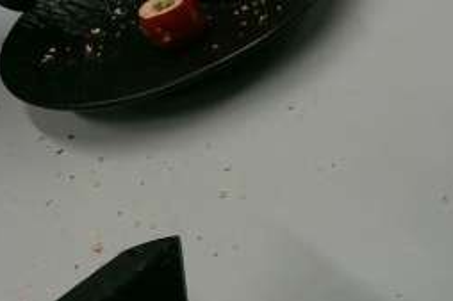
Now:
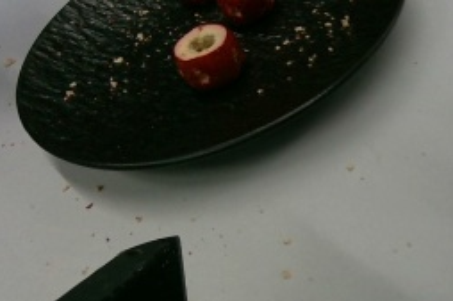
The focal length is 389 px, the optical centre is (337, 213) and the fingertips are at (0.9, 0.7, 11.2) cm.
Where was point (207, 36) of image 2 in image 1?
out of view
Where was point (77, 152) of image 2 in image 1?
[47, 97]
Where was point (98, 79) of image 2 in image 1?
[77, 46]
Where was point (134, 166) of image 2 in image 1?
[96, 105]
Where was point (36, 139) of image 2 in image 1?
[12, 91]
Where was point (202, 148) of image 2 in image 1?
[154, 88]
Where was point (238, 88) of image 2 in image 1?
[196, 46]
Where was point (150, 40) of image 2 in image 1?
[127, 14]
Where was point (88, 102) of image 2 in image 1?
[64, 64]
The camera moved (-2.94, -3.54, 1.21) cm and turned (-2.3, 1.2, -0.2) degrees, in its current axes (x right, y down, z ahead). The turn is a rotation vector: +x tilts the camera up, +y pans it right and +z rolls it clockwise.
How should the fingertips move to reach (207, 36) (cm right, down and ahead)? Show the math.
Match in image 1: out of view, so can't triangulate
Estimated depth ≈ 17.8 cm
Right of the camera = (x - centre x) × depth / focal length = (207 - 337) × 17.8 / 389 = -5.9 cm
Down from the camera = (y - centre y) × depth / focal length = (36 - 213) × 17.8 / 389 = -8.1 cm
Offset = (right, down, depth) - fingertips = (-5.9, -8.1, 17.8) - (0.9, 0.7, 11.2) = (-6.8, -8.8, 6.6) cm
Between the fingers? no
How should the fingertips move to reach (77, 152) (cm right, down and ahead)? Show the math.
Match in image 1: (47, 97)
Lens distortion: small
With the camera's turn undone = (47, 97) rotated by (2.3, -1.2, 0.2) degrees = (31, 77)
Parallax in y = 77 - 152 = -75 px
Pixels from centre = 77 - 213 = -136 px
Depth = (focal length × move down - pixels from centre × move ahead) / parallax = (389 × (-3.54) - (-136) × 1.21) / (-75) = (-1377.06 - (-164.56)) / (-75) = -1212.5 / (-75) = 16.2 cm
Right of the camera = (x - centre x) × depth / focal length = (77 - 337) × 16.2 / 389 = -10.8 cm
Down from the camera = (y - centre y) × depth / focal length = (152 - 213) × 16.2 / 389 = -2.5 cm
Offset = (right, down, depth) - fingertips = (-10.8, -2.5, 16.2) - (0.9, 0.7, 11.2) = (-11.7, -3.2, 5.0) cm
Between the fingers? no
